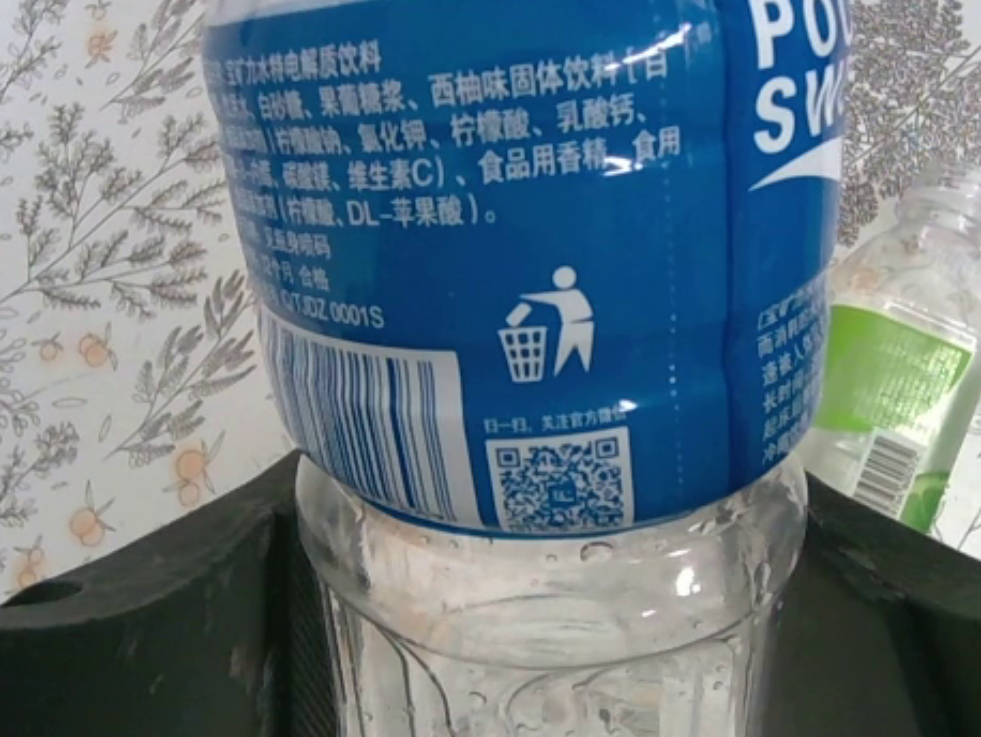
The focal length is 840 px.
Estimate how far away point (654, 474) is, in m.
0.073
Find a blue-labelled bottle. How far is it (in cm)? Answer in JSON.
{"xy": [525, 61], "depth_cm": 6.2}
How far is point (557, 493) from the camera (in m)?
0.072
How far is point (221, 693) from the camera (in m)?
0.081
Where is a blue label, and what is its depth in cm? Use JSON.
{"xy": [534, 200], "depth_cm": 6.5}
